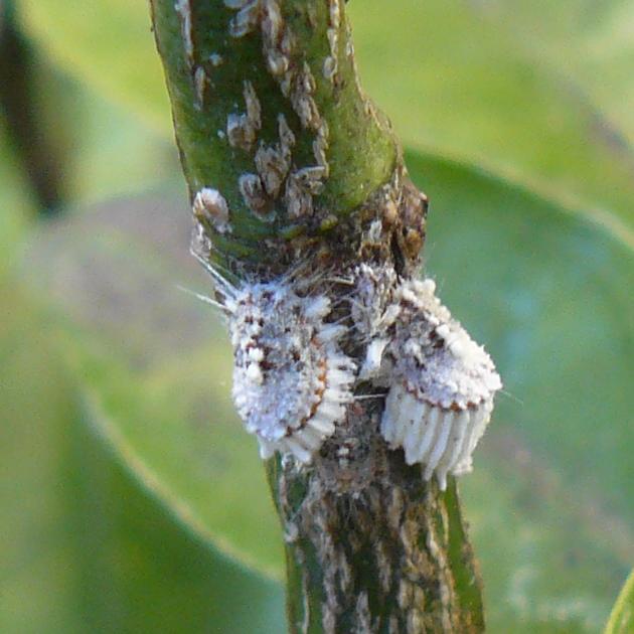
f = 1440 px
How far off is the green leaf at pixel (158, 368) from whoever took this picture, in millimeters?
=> About 40 millimeters from the camera.
